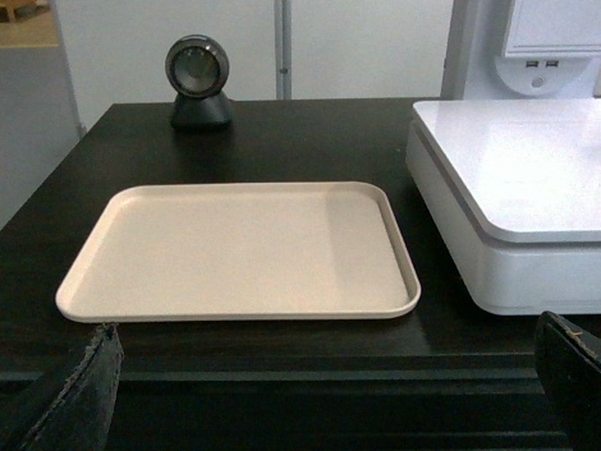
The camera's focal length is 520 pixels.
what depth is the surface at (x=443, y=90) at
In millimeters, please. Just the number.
742
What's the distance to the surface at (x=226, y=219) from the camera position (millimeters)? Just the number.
550
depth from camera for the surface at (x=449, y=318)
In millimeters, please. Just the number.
416
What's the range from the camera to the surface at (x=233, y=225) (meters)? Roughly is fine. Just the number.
0.54
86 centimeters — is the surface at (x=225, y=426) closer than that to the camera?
yes
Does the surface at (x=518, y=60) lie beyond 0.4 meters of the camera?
yes
